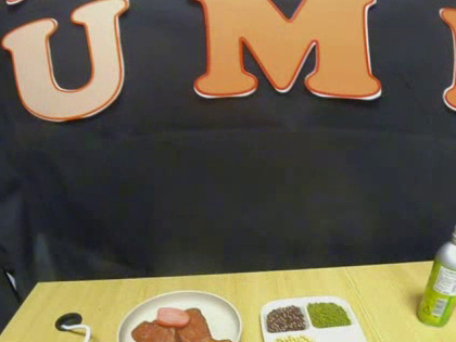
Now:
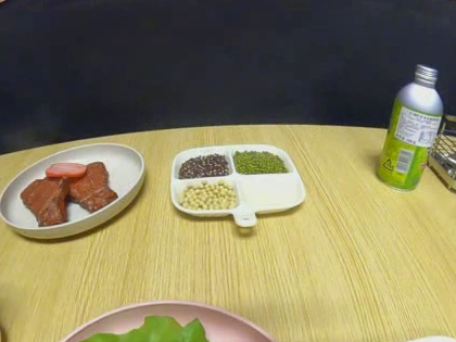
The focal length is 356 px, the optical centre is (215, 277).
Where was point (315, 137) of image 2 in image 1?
[366, 279]
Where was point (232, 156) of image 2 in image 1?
[306, 309]
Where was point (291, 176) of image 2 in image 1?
[354, 327]
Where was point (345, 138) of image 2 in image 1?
[391, 277]
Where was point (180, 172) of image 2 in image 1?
[268, 324]
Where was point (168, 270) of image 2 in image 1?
out of view
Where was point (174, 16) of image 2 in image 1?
[247, 162]
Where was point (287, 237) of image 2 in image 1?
out of view
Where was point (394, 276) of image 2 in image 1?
out of view
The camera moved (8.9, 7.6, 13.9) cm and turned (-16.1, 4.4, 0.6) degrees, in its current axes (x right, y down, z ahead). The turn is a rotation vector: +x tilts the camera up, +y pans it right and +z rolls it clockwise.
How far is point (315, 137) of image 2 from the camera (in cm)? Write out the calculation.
Same point in image 1: (366, 279)
Lens distortion: too large to triangulate
Estimated depth ≈ 57.0 cm
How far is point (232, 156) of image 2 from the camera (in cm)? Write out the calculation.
Same point in image 1: (306, 309)
Lens distortion: too large to triangulate
Estimated depth ≈ 48.3 cm
